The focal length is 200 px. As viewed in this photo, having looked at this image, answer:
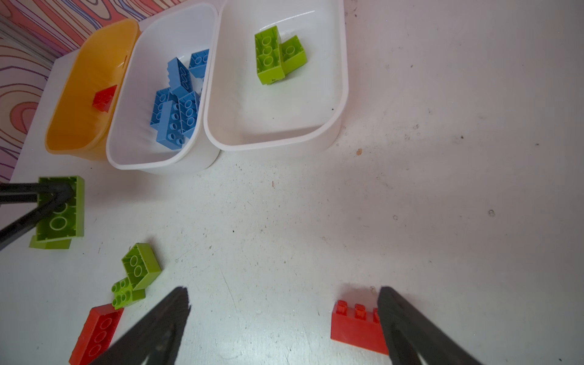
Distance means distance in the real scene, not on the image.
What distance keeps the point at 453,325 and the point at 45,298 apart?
580 mm

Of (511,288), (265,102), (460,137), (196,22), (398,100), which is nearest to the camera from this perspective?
(511,288)

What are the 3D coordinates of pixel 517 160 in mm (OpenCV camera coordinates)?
(218, -18, 188)

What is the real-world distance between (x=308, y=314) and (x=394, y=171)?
0.550 ft

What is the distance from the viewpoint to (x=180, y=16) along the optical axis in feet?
1.073

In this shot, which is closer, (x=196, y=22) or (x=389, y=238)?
(x=389, y=238)

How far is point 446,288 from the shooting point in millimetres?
181

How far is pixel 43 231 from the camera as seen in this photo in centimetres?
20.7

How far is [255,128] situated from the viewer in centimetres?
29.1

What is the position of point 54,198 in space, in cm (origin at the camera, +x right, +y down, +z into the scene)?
(-23.2, 1.6, 21.0)

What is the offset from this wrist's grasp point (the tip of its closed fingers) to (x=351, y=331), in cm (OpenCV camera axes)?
(6.0, 6.7, 7.6)

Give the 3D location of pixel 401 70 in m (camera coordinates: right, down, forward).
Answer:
(0.145, -0.125, 0.247)

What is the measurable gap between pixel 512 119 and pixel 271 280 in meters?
0.287

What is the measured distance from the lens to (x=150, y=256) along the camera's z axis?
0.928ft

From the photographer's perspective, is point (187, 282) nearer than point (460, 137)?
No

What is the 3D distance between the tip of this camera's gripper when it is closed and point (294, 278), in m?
0.141

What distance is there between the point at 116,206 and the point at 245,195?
0.244 m

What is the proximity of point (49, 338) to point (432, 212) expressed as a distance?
566 mm

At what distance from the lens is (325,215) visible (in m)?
0.231

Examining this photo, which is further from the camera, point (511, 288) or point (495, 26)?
point (495, 26)

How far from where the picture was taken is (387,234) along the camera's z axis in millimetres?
207

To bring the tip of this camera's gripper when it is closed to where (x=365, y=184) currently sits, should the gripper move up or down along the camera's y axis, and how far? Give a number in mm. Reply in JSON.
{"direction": "up", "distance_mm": 47}

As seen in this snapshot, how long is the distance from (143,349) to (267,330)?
18.8 cm

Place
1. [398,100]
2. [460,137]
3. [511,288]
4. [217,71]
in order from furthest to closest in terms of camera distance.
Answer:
1. [217,71]
2. [398,100]
3. [460,137]
4. [511,288]

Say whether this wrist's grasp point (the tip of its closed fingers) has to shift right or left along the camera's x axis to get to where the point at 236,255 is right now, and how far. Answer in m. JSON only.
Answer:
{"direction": "left", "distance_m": 0.054}

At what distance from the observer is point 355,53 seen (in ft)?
0.897

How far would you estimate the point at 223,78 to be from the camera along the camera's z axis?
10.79 inches
